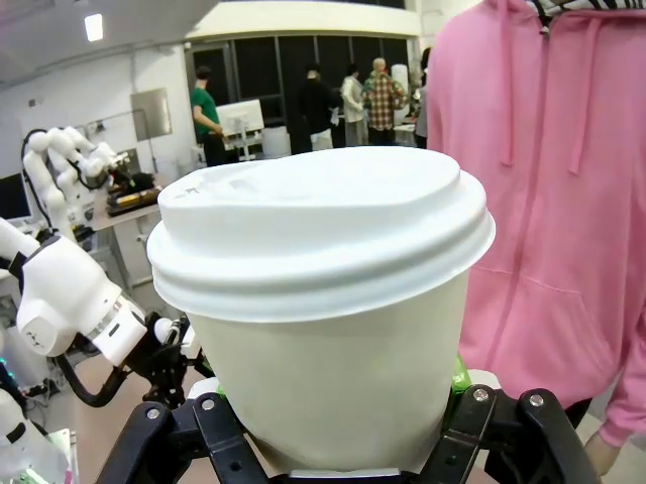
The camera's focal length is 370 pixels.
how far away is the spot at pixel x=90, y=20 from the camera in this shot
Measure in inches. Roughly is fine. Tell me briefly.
From the lens, the spot at pixel x=90, y=20 is about 110 in away.
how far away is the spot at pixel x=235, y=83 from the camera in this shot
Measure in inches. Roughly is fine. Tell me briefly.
From the lens, the spot at pixel x=235, y=83 is about 234 in away.
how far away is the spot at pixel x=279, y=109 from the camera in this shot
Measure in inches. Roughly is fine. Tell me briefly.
From the lens, the spot at pixel x=279, y=109 is about 251 in away.
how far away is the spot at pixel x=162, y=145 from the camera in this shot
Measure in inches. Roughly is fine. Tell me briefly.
From the lens, the spot at pixel x=162, y=145 is about 223 in away.
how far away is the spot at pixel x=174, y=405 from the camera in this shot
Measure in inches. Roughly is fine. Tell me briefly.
From the lens, the spot at pixel x=174, y=405 is about 18 in away.
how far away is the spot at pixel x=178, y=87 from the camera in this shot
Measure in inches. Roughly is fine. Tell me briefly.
From the lens, the spot at pixel x=178, y=87 is about 217 in away.
